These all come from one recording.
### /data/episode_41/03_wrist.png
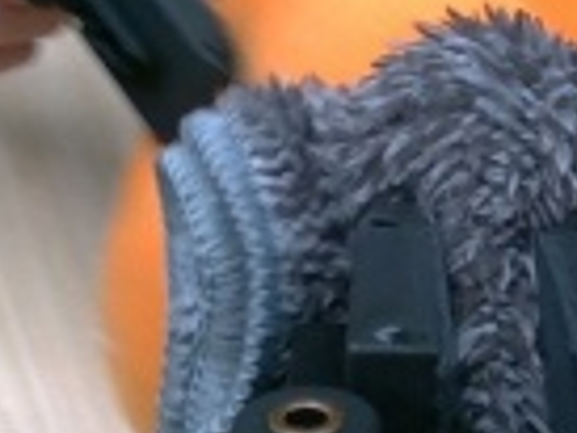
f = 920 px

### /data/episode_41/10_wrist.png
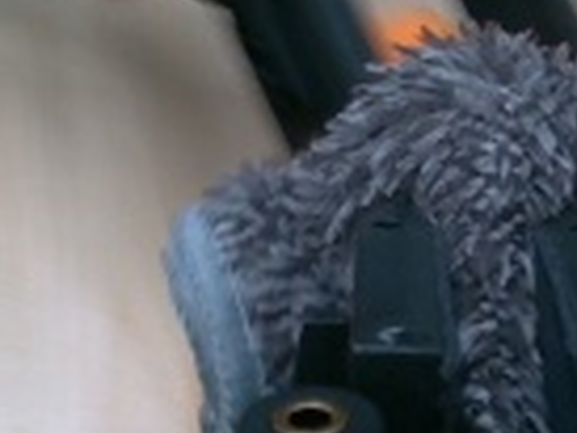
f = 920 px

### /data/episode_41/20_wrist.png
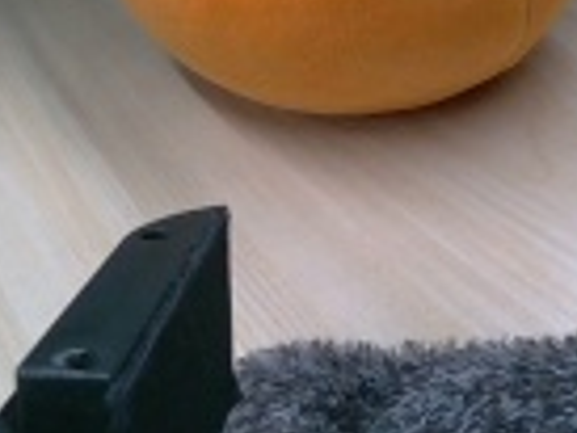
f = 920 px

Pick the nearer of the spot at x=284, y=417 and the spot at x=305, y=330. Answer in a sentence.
The spot at x=284, y=417 is closer.
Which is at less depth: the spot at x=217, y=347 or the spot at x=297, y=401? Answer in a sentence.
Pretty sure it's the spot at x=217, y=347.
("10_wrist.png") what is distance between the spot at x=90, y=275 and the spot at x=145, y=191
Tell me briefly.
About 32 mm.
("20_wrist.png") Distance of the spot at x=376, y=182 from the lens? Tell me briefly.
242 mm, roughly.
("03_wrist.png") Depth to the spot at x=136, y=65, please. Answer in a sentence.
I'd say 167 mm.
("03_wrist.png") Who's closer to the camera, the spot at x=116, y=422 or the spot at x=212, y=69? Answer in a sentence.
The spot at x=212, y=69 is closest.
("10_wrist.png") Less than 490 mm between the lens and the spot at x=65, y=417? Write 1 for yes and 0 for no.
1
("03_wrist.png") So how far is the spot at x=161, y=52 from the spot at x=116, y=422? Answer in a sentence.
I get 112 mm.
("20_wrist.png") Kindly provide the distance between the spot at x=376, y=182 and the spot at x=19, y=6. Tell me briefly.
Just about 180 mm.
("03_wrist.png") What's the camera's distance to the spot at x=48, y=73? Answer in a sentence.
It's 357 mm away.
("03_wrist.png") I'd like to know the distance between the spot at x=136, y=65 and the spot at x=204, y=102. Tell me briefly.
Looks like 16 mm.
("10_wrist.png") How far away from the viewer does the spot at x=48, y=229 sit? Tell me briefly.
255 mm.
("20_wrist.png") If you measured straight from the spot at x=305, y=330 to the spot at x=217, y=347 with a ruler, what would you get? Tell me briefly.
Roughly 117 mm.
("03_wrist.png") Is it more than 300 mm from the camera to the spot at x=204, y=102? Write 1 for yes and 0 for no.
0
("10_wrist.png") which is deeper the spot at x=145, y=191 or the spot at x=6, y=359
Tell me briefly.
the spot at x=145, y=191
